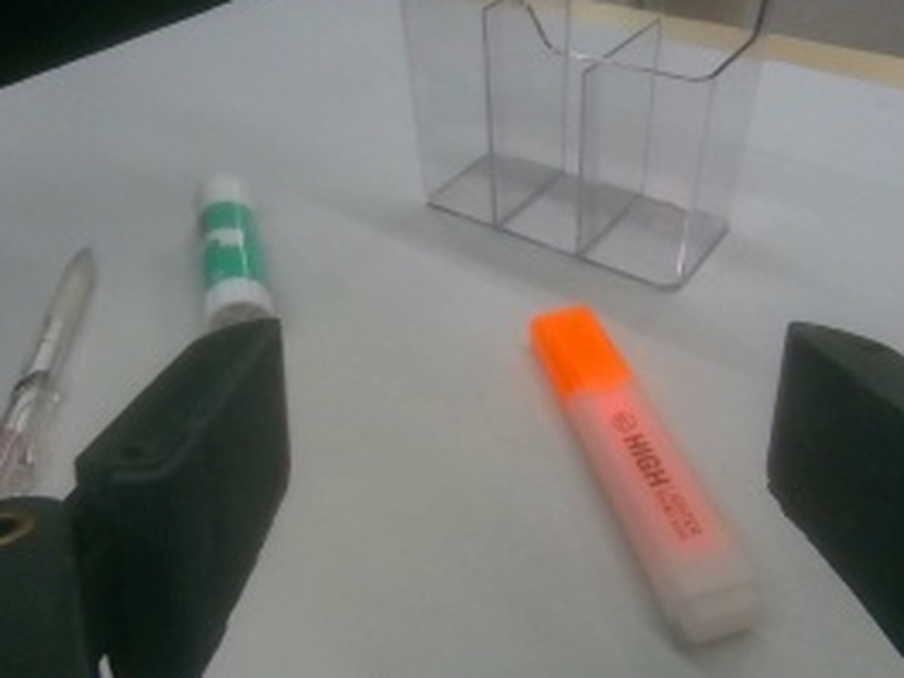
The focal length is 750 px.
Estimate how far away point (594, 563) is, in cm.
20.4
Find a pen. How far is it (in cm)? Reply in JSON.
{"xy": [5, 474], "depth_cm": 23.6}
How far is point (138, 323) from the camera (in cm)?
29.6
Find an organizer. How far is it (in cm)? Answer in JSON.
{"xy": [580, 63], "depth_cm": 25.4}
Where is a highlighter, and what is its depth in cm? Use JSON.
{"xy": [683, 539], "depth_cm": 19.0}
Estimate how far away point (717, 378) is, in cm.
25.3
